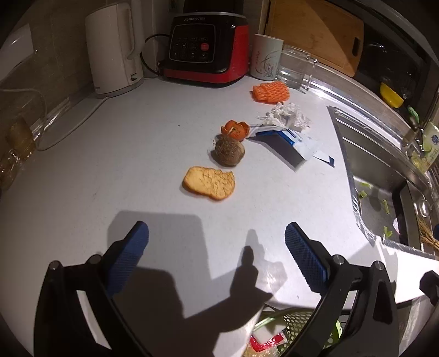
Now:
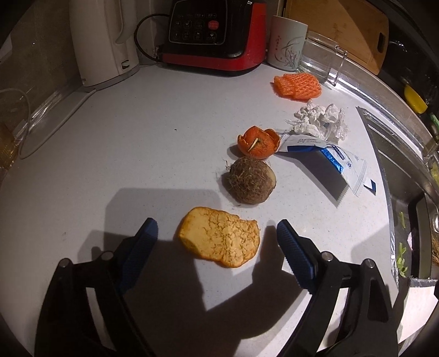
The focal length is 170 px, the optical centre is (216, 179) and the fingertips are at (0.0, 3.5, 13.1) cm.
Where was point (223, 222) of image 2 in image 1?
[211, 175]
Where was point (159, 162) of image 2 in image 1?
[167, 145]
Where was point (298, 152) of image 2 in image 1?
[263, 135]
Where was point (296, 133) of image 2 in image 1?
[264, 125]
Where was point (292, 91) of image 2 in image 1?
[266, 96]
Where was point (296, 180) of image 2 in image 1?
[262, 154]
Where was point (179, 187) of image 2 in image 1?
[181, 159]
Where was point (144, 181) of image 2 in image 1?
[154, 159]
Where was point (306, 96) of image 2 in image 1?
[277, 100]
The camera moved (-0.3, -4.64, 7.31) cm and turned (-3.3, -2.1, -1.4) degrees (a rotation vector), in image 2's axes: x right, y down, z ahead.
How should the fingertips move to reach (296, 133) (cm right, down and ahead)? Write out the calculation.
Same point in image 1: (264, 125)
Lens distortion: too large to triangulate
Depth by eye ≈ 17.3 cm
Right of the camera ≈ 9.1 cm
Down from the camera ≈ -5.2 cm
Offset = (right, down, depth) - fingertips = (9.1, -5.2, 17.3) - (0.0, 3.5, 13.1) = (9.1, -8.7, 4.2) cm
Between the fingers? no
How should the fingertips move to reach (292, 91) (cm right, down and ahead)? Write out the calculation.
Same point in image 1: (266, 96)
Lens distortion: too large to triangulate
Depth by eye ≈ 22.2 cm
Right of the camera ≈ 12.0 cm
Down from the camera ≈ -13.8 cm
Offset = (right, down, depth) - fingertips = (12.0, -13.8, 22.2) - (0.0, 3.5, 13.1) = (12.0, -17.3, 9.1) cm
Between the fingers? no
